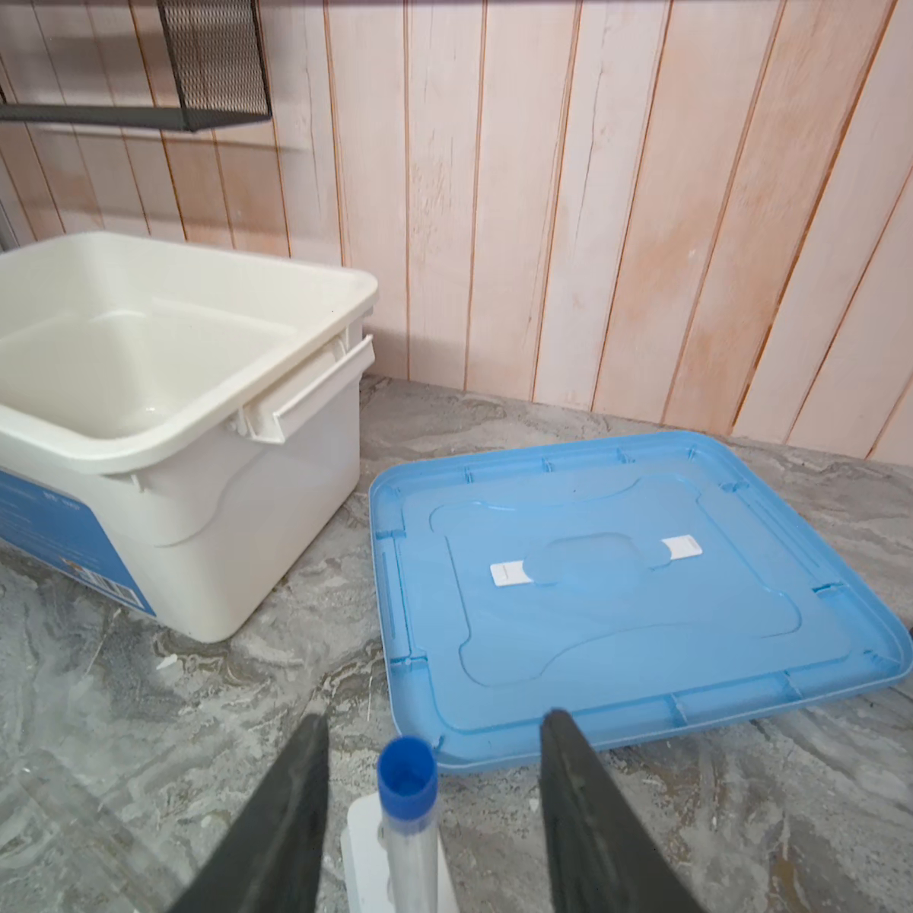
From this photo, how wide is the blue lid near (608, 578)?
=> Approx. 34.0 cm
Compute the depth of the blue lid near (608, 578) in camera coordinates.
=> Approx. 37.3 cm
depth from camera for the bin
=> Approx. 52.1 cm
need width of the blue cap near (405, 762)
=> Approx. 1.5 cm
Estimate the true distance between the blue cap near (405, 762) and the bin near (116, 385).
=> Approx. 51.9 cm
